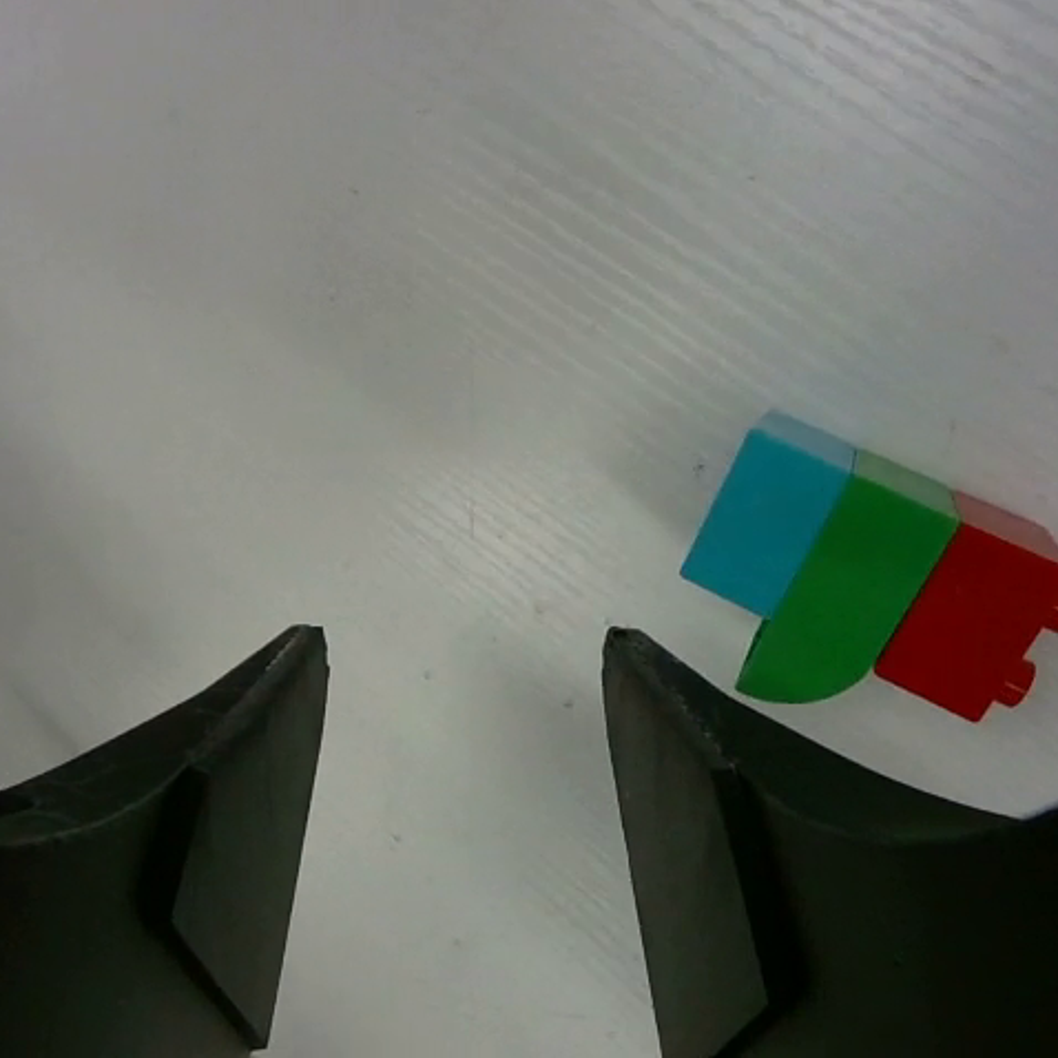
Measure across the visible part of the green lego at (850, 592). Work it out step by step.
Physical size ≈ 1.9 cm
Endpoints: (802, 565), (900, 621)
Size in the image = √((900 − 802)² + (621 − 565)²) = 113 px
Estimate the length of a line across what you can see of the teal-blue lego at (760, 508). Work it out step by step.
Physical size ≈ 1.8 cm
Endpoints: (722, 489), (815, 536)
Size in the image = √((815 − 722)² + (536 − 489)²) = 104 px
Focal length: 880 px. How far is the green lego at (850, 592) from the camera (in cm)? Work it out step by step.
Depth = focal length × physical size ÷ size in the image = 880 × 1.9 ÷ 113 = 14.8 cm
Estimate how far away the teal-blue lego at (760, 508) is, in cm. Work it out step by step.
Depth = focal length × physical size ÷ size in the image = 880 × 1.8 ÷ 104 = 15.2 cm
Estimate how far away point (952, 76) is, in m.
0.155
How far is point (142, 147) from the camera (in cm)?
23.4
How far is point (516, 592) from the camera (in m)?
0.217
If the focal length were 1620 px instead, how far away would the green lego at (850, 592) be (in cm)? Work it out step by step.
Depth = focal length × physical size ÷ size in the image = 1620 × 1.9 ÷ 113 = 27.2 cm
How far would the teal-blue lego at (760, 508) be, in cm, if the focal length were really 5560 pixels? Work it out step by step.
Depth = focal length × physical size ÷ size in the image = 5560 × 1.8 ÷ 104 = 96.2 cm
